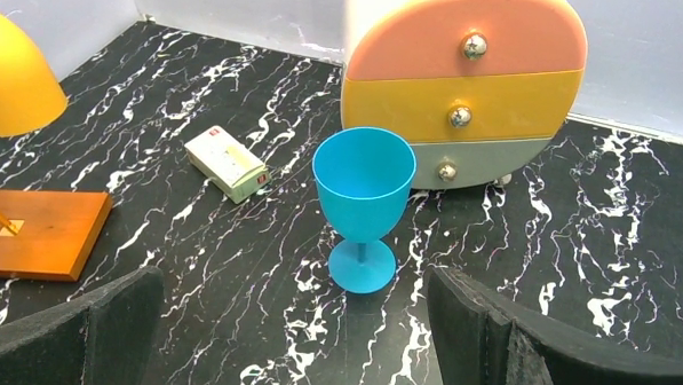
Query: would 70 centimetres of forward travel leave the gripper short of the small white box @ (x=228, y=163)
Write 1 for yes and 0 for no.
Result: 0
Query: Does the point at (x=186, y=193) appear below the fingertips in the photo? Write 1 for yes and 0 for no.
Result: 0
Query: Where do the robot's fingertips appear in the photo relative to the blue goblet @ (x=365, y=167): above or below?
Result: below
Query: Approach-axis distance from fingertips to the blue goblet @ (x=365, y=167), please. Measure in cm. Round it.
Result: roughly 22 centimetres
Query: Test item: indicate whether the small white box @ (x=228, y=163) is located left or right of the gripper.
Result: left
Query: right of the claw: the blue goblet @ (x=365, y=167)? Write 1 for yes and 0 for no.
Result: 1
